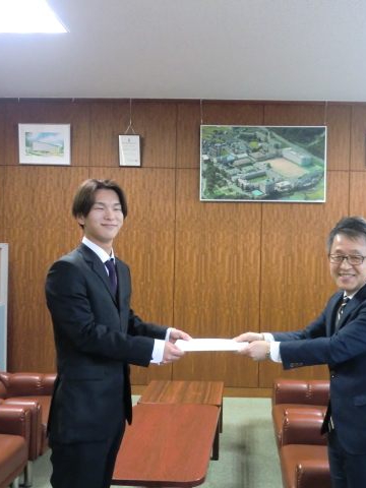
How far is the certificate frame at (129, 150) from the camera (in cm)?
503.2
